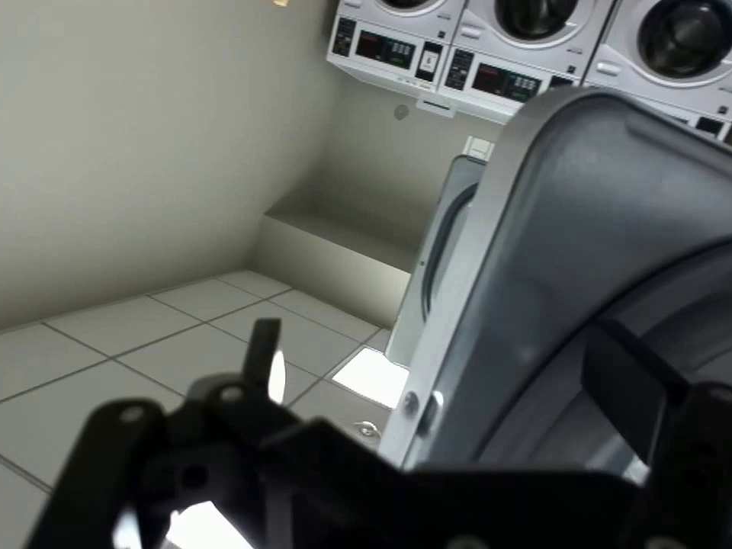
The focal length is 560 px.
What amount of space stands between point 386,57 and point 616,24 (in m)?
1.104

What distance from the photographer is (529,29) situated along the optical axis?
2896 mm

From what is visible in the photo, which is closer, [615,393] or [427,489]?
[427,489]

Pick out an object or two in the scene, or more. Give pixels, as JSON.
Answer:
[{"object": "door", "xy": [563, 206]}]

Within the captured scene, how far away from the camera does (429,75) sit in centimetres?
293.6

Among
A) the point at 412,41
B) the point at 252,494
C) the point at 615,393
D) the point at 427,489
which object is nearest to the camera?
the point at 427,489

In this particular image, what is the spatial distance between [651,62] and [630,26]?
0.207 metres

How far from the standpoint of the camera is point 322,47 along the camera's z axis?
2973mm

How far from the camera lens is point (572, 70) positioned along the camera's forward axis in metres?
2.839

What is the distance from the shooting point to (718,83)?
2.752 m

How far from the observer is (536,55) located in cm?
284.6

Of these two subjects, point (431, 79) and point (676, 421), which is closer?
point (676, 421)

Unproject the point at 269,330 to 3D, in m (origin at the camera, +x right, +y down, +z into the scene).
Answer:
(-0.026, 0.015, 0.146)

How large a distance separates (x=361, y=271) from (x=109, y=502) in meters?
3.137

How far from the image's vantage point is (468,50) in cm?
288.2

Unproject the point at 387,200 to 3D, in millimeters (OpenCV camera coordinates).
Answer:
(133, -474, 3589)

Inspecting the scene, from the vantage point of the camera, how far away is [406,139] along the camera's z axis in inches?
138.61

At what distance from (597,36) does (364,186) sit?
149.9cm
